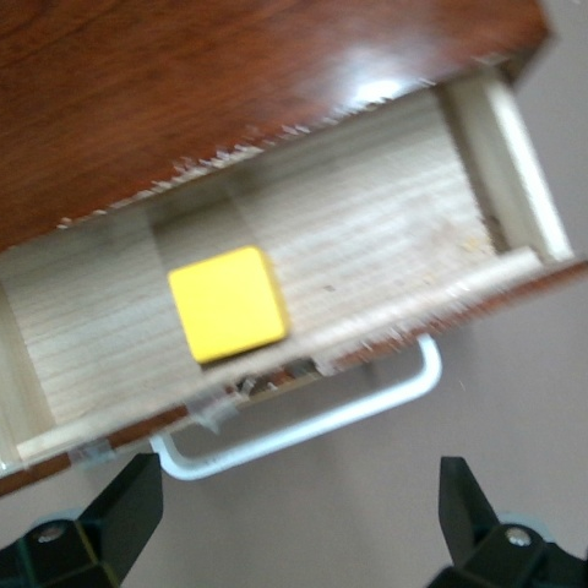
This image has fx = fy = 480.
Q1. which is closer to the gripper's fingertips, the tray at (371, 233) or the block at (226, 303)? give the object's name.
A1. block

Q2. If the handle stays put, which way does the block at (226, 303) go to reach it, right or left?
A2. right

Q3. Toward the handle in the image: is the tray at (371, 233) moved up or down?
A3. down

